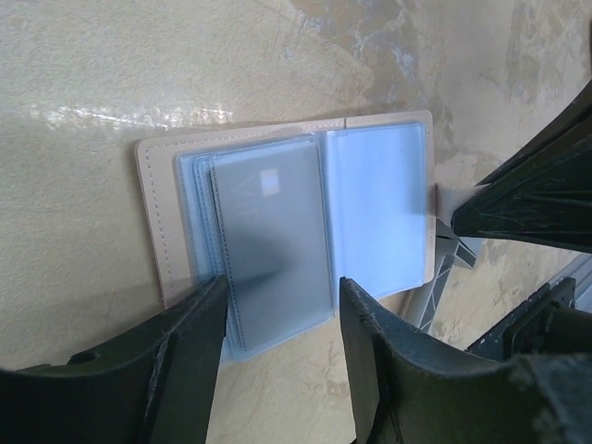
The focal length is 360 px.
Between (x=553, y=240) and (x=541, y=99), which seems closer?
(x=553, y=240)

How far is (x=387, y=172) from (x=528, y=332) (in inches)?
12.62

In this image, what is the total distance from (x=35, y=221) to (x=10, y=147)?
0.076ft

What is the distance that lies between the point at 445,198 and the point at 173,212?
0.467 ft

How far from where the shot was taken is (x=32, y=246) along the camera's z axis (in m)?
0.11

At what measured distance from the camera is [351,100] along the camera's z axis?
0.19 meters

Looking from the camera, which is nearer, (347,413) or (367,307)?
(367,307)

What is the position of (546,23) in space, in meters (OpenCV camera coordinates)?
(0.224, -0.185, 0.328)

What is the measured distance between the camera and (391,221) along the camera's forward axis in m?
0.20

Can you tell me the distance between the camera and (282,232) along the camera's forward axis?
16.2cm

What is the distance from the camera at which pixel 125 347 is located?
78 mm

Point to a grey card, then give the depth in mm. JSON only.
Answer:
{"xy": [273, 231], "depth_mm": 159}

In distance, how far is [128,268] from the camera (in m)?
0.13

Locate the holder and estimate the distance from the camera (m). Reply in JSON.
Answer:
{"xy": [379, 194], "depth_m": 0.193}

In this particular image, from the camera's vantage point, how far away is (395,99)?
21.2 centimetres

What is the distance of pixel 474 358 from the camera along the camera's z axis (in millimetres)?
71

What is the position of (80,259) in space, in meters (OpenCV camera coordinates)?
(-0.076, 0.012, 0.122)

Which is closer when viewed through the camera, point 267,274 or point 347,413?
point 267,274

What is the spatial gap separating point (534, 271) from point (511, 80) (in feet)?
0.75
